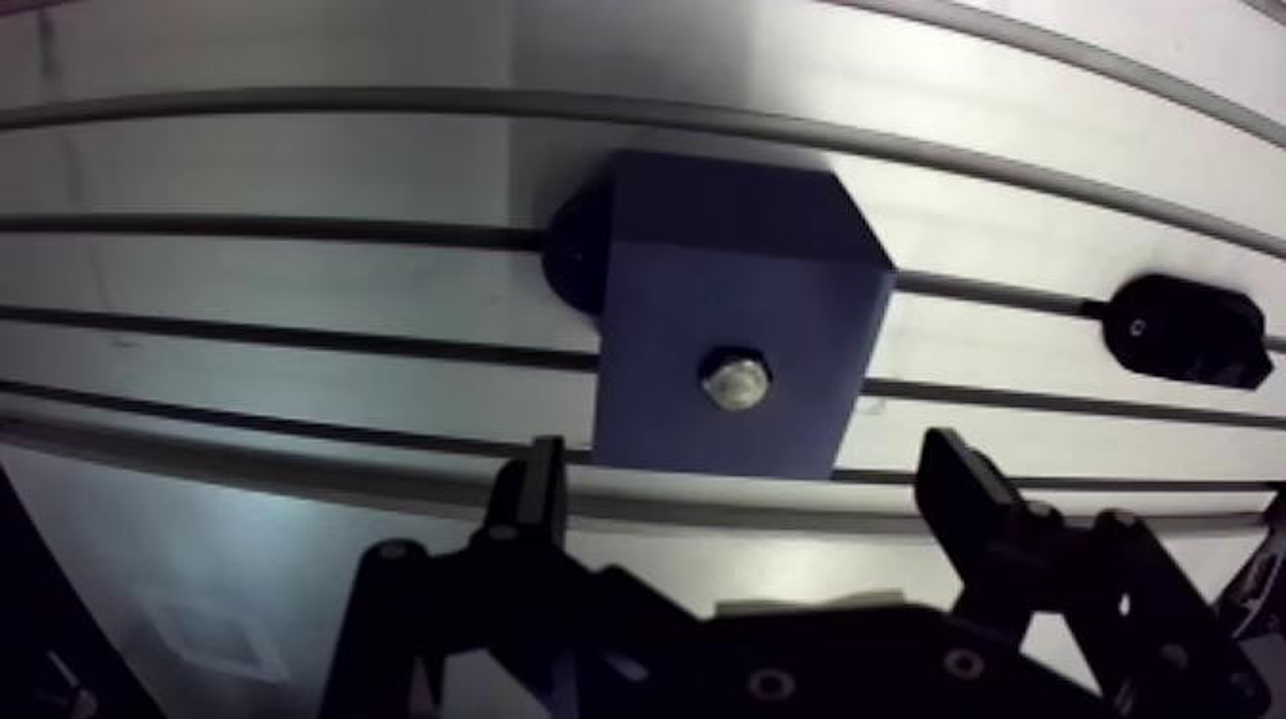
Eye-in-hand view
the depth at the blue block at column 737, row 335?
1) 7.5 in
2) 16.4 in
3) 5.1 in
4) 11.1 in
1

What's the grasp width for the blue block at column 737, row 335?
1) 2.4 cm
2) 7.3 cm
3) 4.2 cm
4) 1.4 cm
2

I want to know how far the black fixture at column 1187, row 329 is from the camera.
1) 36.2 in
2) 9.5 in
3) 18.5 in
2

